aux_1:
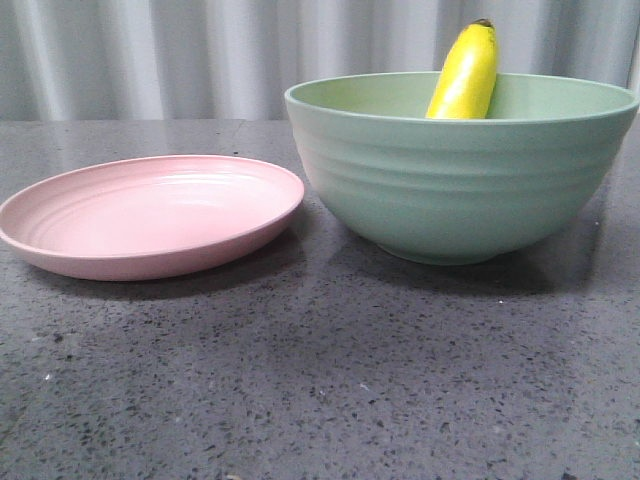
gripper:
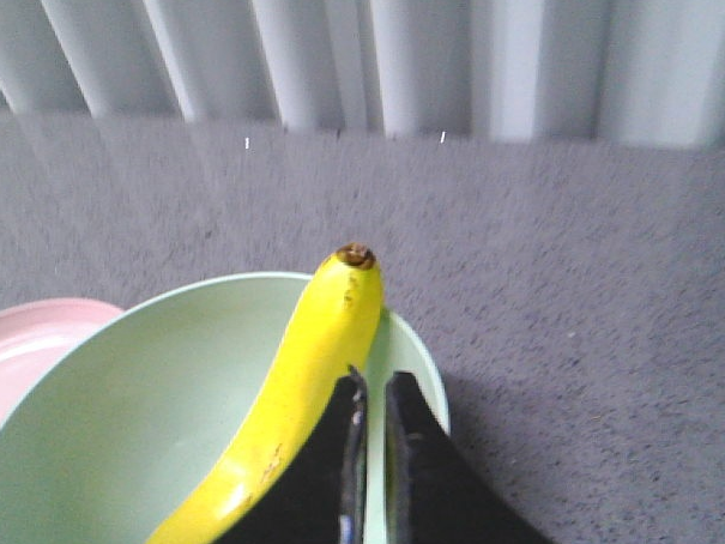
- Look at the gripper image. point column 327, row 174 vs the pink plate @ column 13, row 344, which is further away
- Point column 327, row 174.
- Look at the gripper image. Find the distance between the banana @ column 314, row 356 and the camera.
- 274 mm.
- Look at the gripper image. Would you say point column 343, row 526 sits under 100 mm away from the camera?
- Yes.
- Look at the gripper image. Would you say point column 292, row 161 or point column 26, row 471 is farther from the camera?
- Point column 292, row 161.
